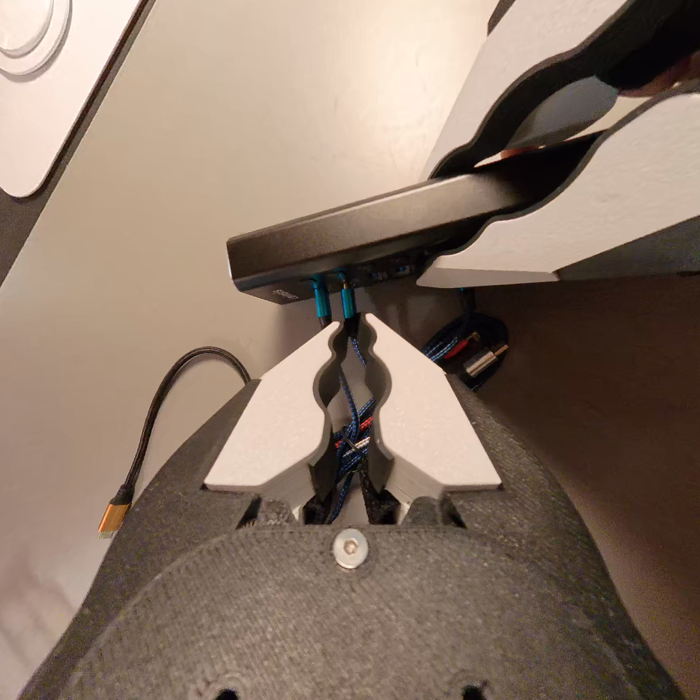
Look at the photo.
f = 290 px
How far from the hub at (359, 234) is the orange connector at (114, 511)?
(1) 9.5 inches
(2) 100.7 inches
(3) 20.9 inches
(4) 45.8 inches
1
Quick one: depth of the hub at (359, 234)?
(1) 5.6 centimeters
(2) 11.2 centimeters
2
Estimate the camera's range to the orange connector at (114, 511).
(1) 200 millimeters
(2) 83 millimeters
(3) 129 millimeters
1
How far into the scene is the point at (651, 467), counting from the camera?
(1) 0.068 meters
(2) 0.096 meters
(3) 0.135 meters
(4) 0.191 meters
3
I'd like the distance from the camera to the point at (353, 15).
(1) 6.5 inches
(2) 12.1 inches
1
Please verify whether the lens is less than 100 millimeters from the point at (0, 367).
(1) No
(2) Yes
1
